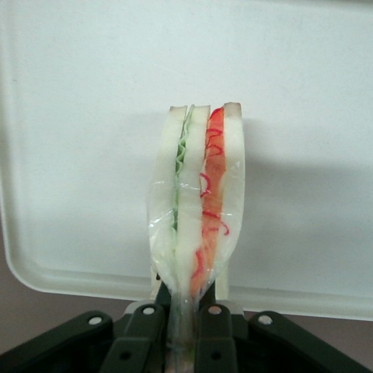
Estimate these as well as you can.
the tray at x=350, y=155 z-depth ... 9.3 in
nearer of the sandwich at x=198, y=203 and point x=122, y=330 ... point x=122, y=330
camera range to point x=99, y=265 ... 11.4 in
viewer distance to point x=243, y=172 ... 5.8 in
point x=5, y=13 observed depth ... 9.3 in
